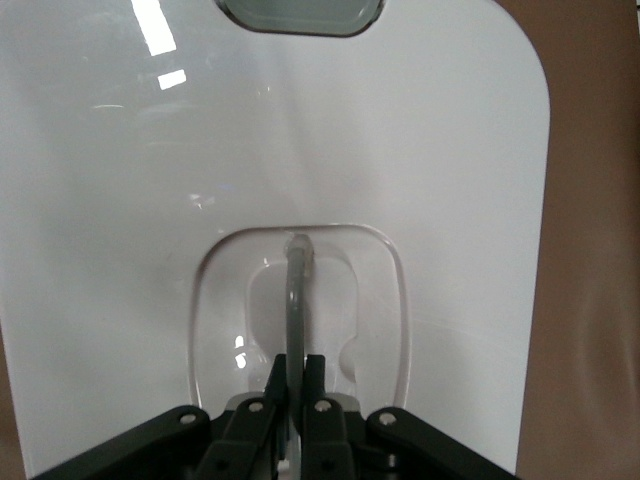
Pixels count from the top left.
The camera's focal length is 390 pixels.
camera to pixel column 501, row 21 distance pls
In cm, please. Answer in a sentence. Relative to the camera, pixel column 501, row 21 sits at a depth of 15.1 centimeters.
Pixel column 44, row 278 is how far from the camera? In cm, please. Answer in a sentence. In camera coordinates, pixel column 44, row 278 has a depth of 14.8 centimeters.
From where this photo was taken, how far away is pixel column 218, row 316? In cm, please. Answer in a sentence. The distance from the camera to pixel column 218, row 316 comes out to 16.5 centimeters.
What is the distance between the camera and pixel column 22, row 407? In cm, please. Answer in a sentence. In this image, the depth of pixel column 22, row 407 is roughly 15.4 centimeters.
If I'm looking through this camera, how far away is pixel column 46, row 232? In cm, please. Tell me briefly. The depth of pixel column 46, row 232 is 14.5 centimeters.
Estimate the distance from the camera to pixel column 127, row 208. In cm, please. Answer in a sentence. The distance from the camera to pixel column 127, row 208 comes out to 15.2 centimeters.
